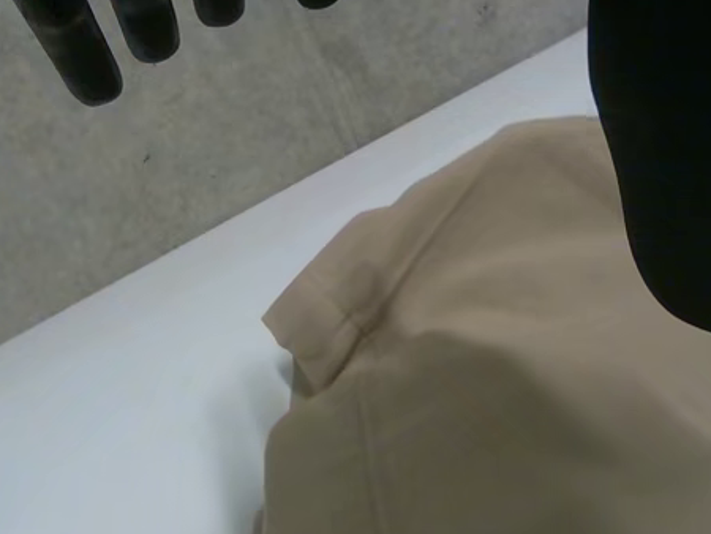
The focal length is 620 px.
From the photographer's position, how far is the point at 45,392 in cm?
45.1

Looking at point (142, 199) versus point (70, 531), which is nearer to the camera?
point (70, 531)

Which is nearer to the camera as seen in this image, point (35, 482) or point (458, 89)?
point (35, 482)

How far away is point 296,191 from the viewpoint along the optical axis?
0.66 metres

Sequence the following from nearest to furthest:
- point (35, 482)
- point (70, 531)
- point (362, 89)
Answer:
point (70, 531)
point (35, 482)
point (362, 89)

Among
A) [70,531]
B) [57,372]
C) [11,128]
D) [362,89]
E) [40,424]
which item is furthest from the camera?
[362,89]

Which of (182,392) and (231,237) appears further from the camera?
(231,237)

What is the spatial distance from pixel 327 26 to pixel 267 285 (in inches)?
13.96

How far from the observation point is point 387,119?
712 mm

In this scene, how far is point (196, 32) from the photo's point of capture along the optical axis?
0.62m

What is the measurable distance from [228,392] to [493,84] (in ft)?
1.67

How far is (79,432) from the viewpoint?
1.199ft

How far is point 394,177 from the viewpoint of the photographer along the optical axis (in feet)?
1.76

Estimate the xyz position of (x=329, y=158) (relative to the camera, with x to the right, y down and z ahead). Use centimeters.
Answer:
(-3.0, -12.4, 70.2)

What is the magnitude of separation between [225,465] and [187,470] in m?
0.02

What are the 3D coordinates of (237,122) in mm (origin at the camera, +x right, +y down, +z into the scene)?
(-127, -156, 659)

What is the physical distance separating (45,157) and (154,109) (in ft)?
0.39

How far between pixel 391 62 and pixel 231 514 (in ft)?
1.85

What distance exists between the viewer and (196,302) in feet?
1.57

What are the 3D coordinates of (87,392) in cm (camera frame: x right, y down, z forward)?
(-18.1, 8.5, 41.5)

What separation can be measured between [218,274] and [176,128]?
0.687ft

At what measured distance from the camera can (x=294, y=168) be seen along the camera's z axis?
0.69m

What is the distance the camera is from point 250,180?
68.0cm
